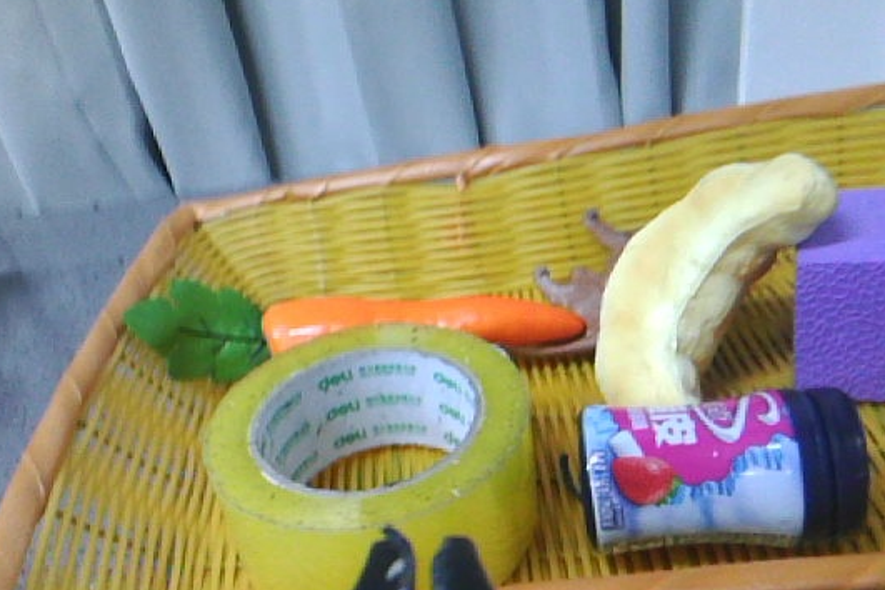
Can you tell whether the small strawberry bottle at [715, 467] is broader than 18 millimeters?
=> yes
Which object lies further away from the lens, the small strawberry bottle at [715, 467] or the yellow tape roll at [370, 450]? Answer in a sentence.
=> That's the yellow tape roll.
